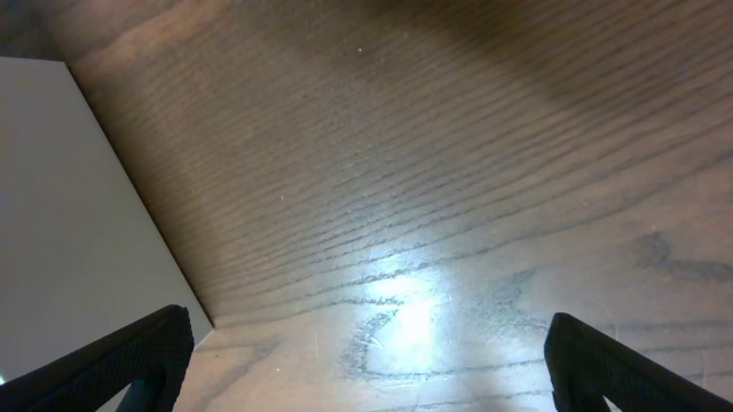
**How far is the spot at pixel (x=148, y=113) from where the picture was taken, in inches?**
8.3

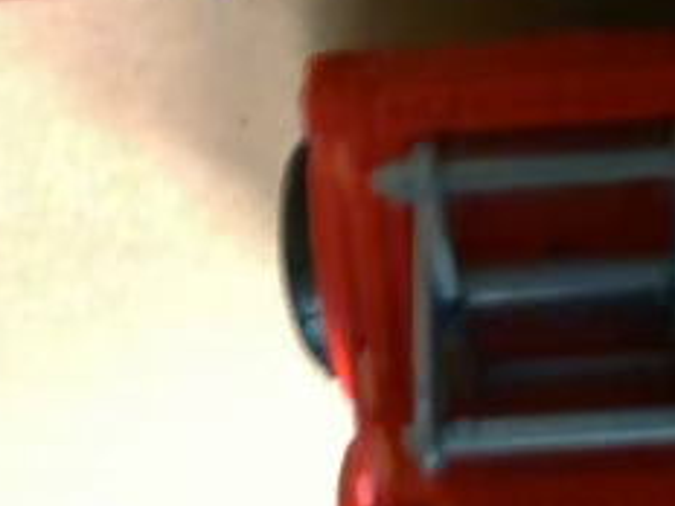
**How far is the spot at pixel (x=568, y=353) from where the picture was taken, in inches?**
3.1

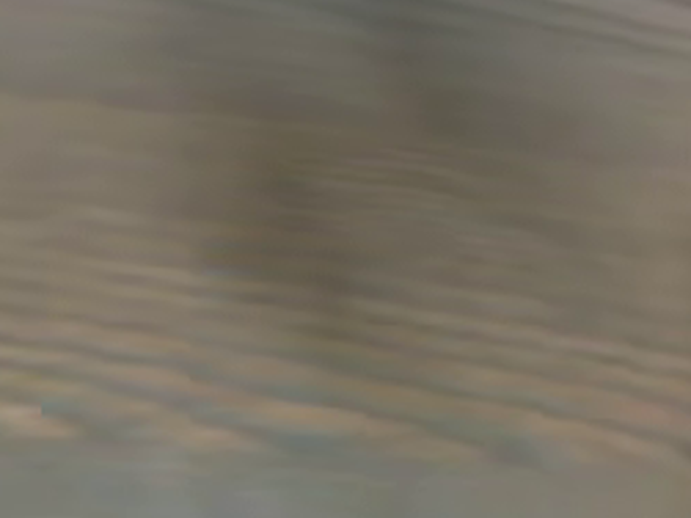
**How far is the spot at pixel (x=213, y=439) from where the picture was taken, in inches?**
13.9

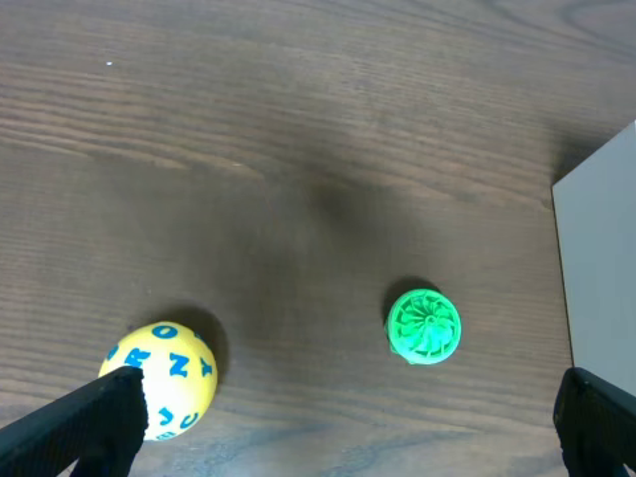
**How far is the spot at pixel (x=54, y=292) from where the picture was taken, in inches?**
12.2

